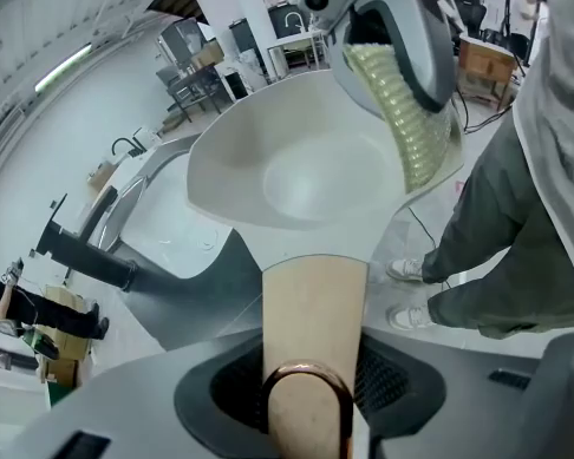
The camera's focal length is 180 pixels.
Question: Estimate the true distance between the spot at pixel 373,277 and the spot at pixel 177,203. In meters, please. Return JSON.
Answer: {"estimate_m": 1.030}

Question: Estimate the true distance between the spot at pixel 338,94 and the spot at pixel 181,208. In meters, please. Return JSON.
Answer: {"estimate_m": 0.502}

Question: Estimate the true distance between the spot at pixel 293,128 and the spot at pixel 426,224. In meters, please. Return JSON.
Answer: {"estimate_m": 1.114}

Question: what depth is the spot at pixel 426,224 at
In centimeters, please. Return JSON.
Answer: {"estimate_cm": 95.0}

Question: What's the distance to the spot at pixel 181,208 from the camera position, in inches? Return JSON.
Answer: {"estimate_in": 20.1}

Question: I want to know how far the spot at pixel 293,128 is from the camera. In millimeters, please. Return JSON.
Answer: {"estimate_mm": 290}

